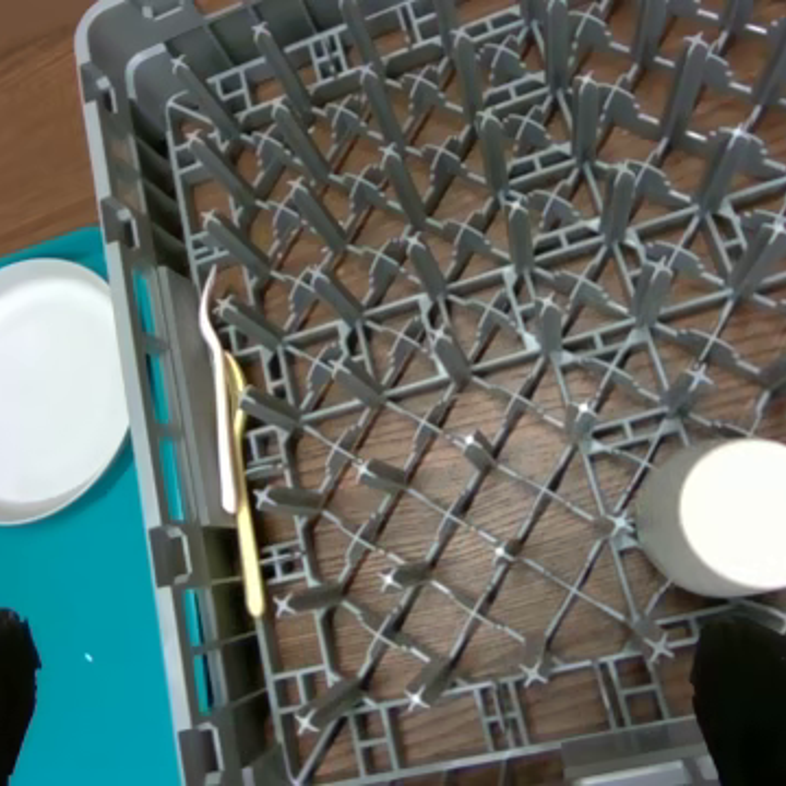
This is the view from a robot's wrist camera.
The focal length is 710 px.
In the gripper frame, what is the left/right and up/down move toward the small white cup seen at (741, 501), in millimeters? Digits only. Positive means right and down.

[+144, +80]

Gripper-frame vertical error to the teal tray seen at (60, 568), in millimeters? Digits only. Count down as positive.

+232

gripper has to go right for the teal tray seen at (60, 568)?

no

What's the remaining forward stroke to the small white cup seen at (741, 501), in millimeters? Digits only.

158

